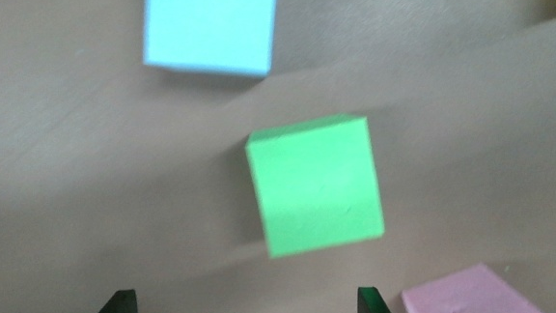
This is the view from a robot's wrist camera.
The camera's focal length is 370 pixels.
<question>Sideways adjustment for the pink block seen at x=468, y=307 in centimeters?</question>
<answer>13.2 centimetres right</answer>
<question>Sideways adjustment for the green block seen at x=312, y=167 in centimeters?</question>
<answer>3.1 centimetres right</answer>
<question>My hand camera: how far up or down to the pink block seen at x=468, y=307 from my aim in centimeters?</question>
<answer>3.9 centimetres down</answer>
